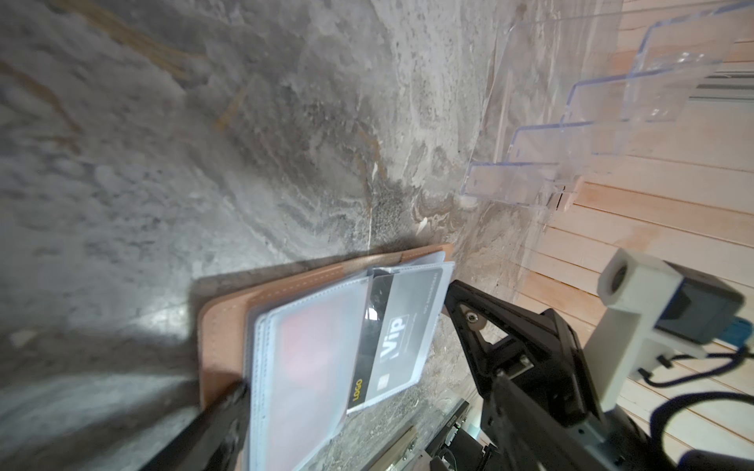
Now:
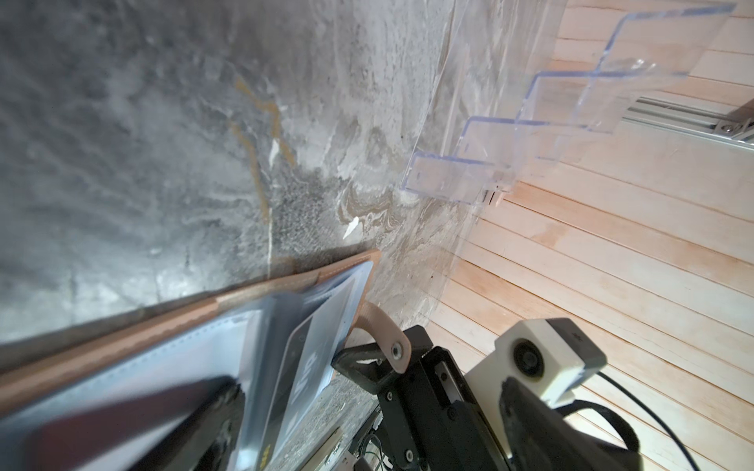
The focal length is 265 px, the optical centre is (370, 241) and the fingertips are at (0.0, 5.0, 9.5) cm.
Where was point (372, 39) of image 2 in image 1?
[433, 87]
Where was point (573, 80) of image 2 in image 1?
[612, 83]
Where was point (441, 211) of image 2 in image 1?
[501, 216]
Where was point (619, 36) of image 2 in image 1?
[649, 37]
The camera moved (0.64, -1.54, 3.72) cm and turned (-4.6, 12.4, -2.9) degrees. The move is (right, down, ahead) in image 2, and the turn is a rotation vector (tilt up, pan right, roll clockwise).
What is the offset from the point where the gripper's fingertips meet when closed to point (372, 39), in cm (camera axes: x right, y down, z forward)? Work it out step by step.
Same point in image 1: (433, 87)
Lens distortion: small
With the camera's turn undone = (433, 87) rotated by (4.6, -12.4, 2.9) degrees = (384, 65)
Parallax in y = 65 - 39 = 26 px
Pixels from centre = 65 - 241 = -176 px
Depth = (focal length * move down - pixels from centre * move ahead) / parallax = (265 * (-1.54) - (-176) * 3.72) / 26 = (-408.1 - (-654.72)) / 26 = 246.62 / 26 = 9.5 cm
Right of the camera: about 0.1 cm
Down from the camera: about -6.8 cm
Offset = (right, down, depth) - fingertips = (0.1, -6.8, 9.5) - (0.0, 5.0, 9.5) = (0.1, -11.8, 0.0) cm
Between the fingers? no
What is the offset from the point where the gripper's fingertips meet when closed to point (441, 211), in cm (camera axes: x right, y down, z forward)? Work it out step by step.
Same point in image 1: (501, 216)
Lens distortion: small
With the camera's turn undone = (501, 216) rotated by (4.6, -12.4, 2.9) degrees = (438, 202)
Parallax in y = 202 - 211 = -9 px, too small to triangulate
Depth by eye: about 28.1 cm
Right of the camera: about 7.6 cm
Down from the camera: about -2.9 cm
Offset = (right, down, depth) - fingertips = (7.6, -2.9, 28.1) - (0.0, 5.0, 9.5) = (7.6, -7.9, 18.6) cm
Between the fingers? no
